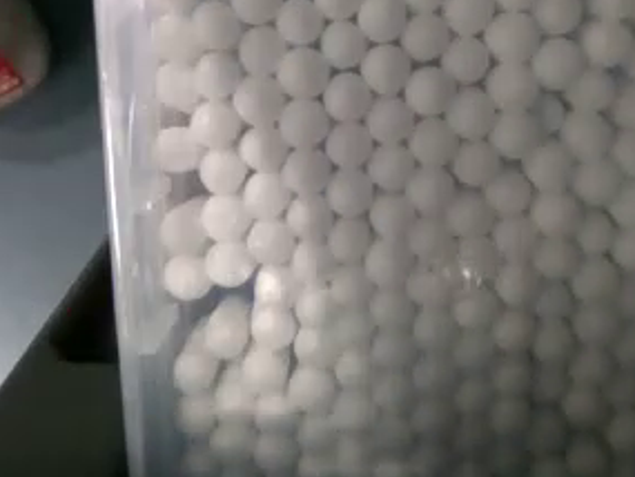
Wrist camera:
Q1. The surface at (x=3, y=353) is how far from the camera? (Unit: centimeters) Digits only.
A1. 21.8

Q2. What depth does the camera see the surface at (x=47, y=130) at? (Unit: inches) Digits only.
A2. 9.2

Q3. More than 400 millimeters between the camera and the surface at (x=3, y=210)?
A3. no

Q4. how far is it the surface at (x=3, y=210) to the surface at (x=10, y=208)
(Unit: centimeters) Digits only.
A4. 0.2

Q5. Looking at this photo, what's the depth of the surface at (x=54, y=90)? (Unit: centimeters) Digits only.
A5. 23.8

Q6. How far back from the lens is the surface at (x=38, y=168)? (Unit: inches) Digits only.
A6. 9.1

